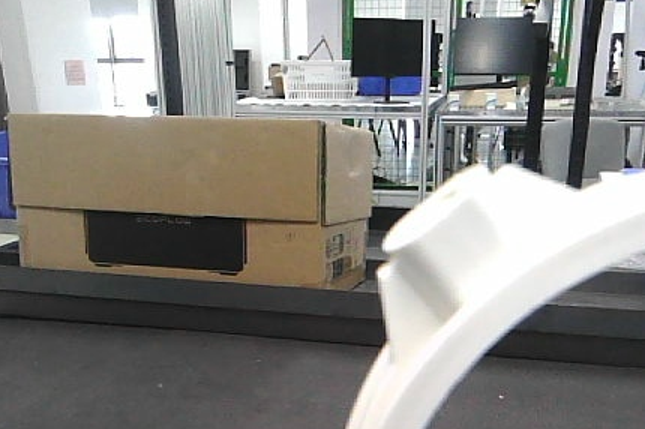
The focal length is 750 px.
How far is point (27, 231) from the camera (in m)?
1.06
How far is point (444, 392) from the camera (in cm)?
9.1
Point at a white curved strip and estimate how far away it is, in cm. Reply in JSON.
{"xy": [485, 282], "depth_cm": 8.9}
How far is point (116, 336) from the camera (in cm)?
102.5
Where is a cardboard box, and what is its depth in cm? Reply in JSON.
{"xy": [195, 198], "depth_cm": 98.6}
